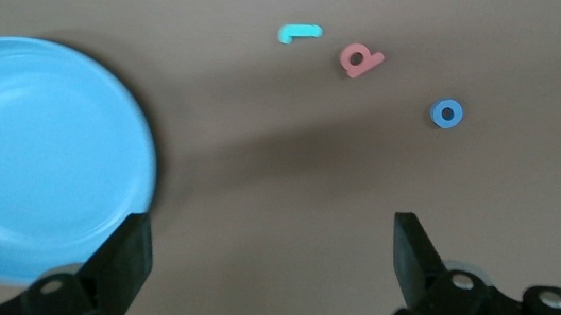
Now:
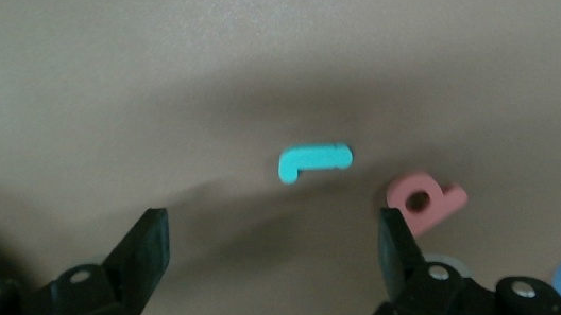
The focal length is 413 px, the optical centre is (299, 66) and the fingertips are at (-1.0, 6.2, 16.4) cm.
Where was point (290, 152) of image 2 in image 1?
[286, 27]
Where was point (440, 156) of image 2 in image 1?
[371, 34]
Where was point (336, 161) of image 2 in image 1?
[312, 33]
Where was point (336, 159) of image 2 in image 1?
[312, 32]
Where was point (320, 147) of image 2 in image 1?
[304, 25]
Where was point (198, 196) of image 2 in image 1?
[233, 51]
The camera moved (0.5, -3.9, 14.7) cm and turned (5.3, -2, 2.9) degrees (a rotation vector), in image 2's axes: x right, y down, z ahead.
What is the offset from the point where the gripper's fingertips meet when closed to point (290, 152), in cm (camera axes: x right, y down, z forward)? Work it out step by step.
Same point in image 1: (286, 27)
Lens distortion: small
Without the rotation = (286, 27) rotated by (-5.3, 2, -2.9) degrees = (299, 66)
Parallax in y = 66 − 152 = -86 px
Pixels from centre = 66 − 66 = 0 px
Depth = (focal length × move down − pixels from centre × move ahead) / parallax = (413 × (-3.9) − 0 × 14.7) / (-86) = (-1610.7 − 0) / (-86) = -1610.7 / (-86) = 18.7 cm
Right of the camera = (x − centre x) × depth / focal length = (290 − 299) × 18.7 / 413 = -0.4 cm
Down from the camera = (y − centre y) × depth / focal length = (152 − 66) × 18.7 / 413 = 3.9 cm
Offset = (right, down, depth) − fingertips = (-0.4, 3.9, 18.7) − (-1.0, 6.2, 16.4) = (0.6, -2.3, 2.3) cm
Between the fingers? no
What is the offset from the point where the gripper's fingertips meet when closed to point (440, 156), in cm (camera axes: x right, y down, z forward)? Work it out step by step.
Same point in image 1: (371, 34)
Lens distortion: small
Without the rotation = (371, 34) rotated by (-5.3, 2, -2.9) degrees = (385, 68)
Parallax in y = 68 − 156 = -88 px
Pixels from centre = 68 − 66 = 2 px
Depth = (focal length × move down − pixels from centre × move ahead) / parallax = (413 × (-3.9) − 2 × 14.7) / (-88) = (-1610.7 − 29.4) / (-88) = -1640.1 / (-88) = 18.6 cm
Right of the camera = (x − centre x) × depth / focal length = (440 − 299) × 18.6 / 413 = 6.4 cm
Down from the camera = (y − centre y) × depth / focal length = (156 − 66) × 18.6 / 413 = 4.1 cm
Offset = (right, down, depth) − fingertips = (6.4, 4.1, 18.6) − (-1.0, 6.2, 16.4) = (7.4, -2.1, 2.2) cm
Between the fingers? no
